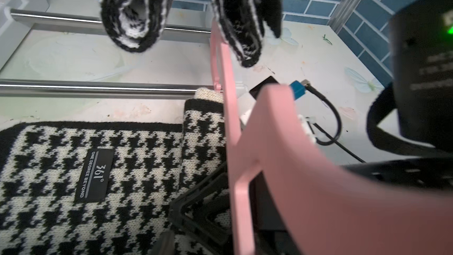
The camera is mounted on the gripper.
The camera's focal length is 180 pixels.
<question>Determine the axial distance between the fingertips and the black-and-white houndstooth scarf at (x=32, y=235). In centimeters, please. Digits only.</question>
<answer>4.1</answer>
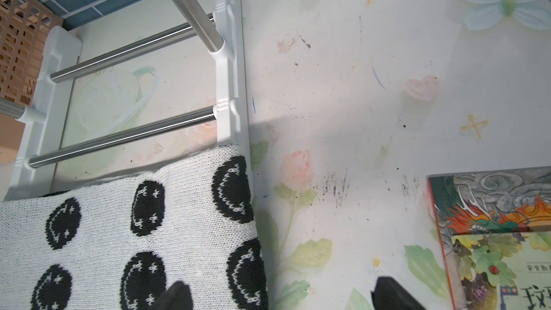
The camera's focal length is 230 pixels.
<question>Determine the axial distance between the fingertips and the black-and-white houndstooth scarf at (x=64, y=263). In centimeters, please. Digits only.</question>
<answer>14.4</answer>
